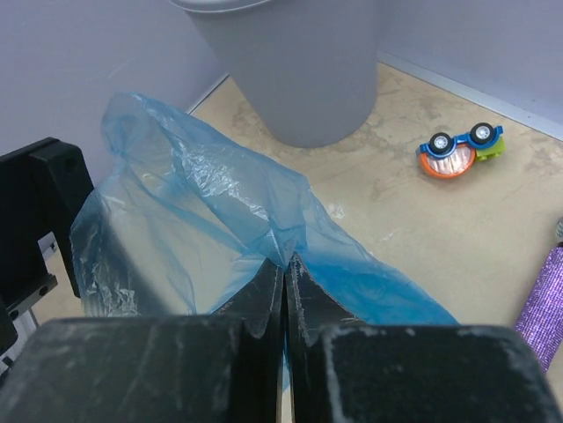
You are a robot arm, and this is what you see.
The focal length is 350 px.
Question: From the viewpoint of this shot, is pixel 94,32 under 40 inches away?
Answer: Yes.

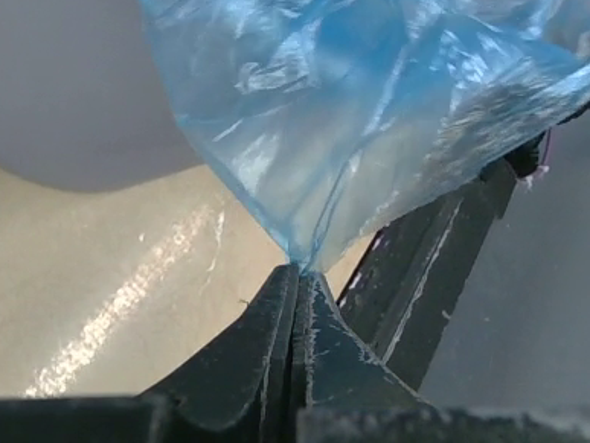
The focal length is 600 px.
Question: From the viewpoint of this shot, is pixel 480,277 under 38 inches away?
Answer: Yes.

